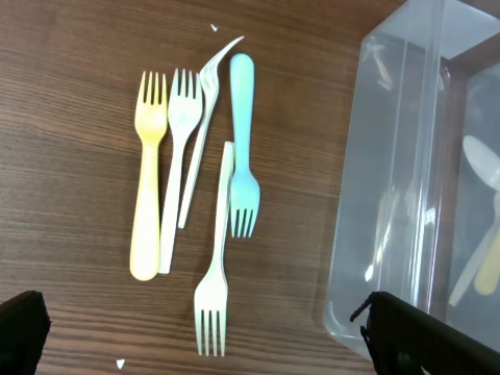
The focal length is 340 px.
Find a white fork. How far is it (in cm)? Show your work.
Location: (185, 103)
Endpoints: (171, 260), (188, 71)
Size in the image = √((188 - 171)² + (260 - 71)²) = 190 px
Physical size ≈ 15.8 cm
Distance = focal length × physical size / size in the image = 340 × 15.8 / 190 = 28.3 cm
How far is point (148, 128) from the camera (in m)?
0.265
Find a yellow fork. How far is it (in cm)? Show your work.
Location: (151, 107)
Endpoints: (145, 280), (153, 77)
Size in the image = √((153 - 145)² + (280 - 77)²) = 203 px
Physical size ≈ 16.1 cm
Distance = focal length × physical size / size in the image = 340 × 16.1 / 203 = 27.0 cm
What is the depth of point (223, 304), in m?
0.265
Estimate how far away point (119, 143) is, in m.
0.264
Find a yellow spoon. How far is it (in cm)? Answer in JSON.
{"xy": [490, 272], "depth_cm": 34.2}
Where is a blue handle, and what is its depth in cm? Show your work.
Location: (242, 68)
Endpoints: (242, 53), (242, 168)
Size in the image = 168 - 53 = 115 px
Physical size ≈ 10.1 cm
Distance = focal length × physical size / size in the image = 340 × 10.1 / 115 = 29.9 cm
